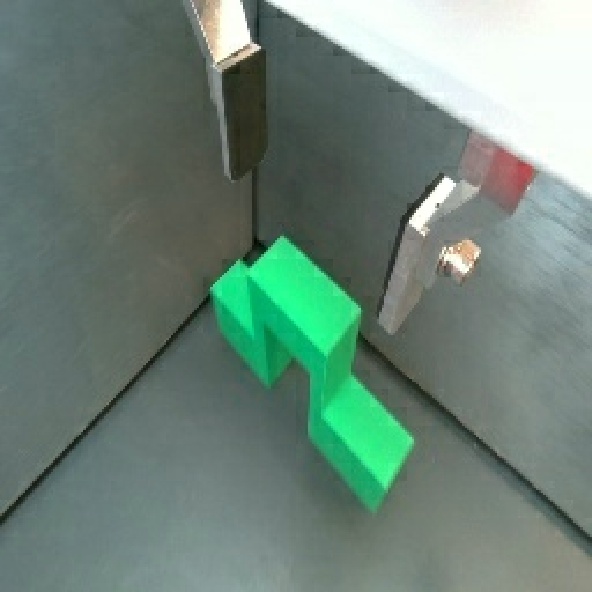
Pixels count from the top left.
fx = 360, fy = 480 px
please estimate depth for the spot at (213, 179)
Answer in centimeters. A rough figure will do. Approximately 32 centimeters.
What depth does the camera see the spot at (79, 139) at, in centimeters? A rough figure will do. Around 26 centimeters.
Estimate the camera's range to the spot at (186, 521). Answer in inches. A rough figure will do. That's 10 inches.
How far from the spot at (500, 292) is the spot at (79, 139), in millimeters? ~310 millimeters
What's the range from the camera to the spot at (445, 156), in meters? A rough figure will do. 0.26 meters from the camera.
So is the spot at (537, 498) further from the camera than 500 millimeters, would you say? No.
